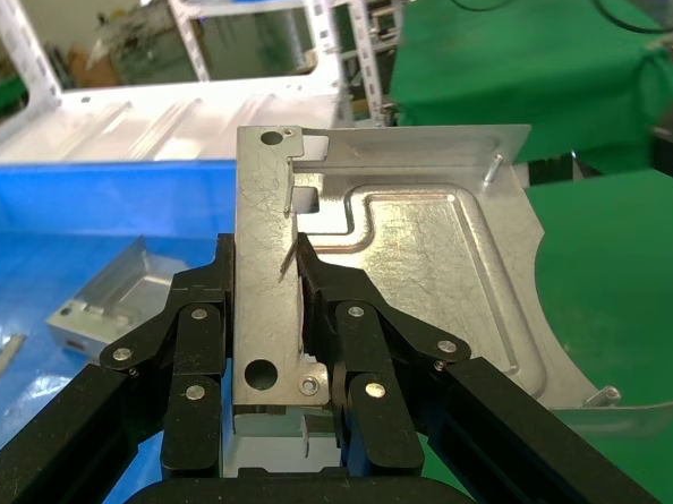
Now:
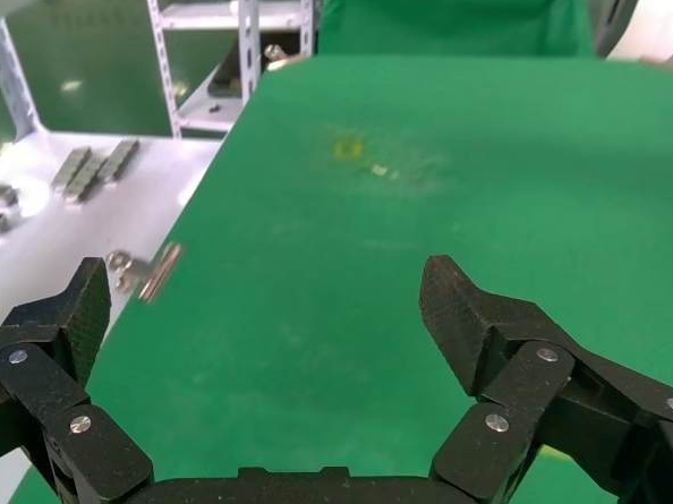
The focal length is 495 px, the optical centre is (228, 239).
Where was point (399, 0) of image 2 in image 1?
[472, 105]
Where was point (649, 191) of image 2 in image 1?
out of view
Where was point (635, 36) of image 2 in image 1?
out of view
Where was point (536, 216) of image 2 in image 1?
out of view
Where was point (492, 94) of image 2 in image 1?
[633, 224]
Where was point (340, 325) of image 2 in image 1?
out of view
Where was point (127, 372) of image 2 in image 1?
out of view
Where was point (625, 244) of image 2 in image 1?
out of view
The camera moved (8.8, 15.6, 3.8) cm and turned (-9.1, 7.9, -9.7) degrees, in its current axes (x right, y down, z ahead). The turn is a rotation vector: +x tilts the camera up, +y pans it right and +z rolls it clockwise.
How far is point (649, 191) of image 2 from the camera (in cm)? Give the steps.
Match in image 1: out of view, so can't triangulate
Estimated depth ~ 49.2 cm
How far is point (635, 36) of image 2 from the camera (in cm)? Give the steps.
Match in image 1: out of view, so can't triangulate
Estimated depth ~ 167.8 cm
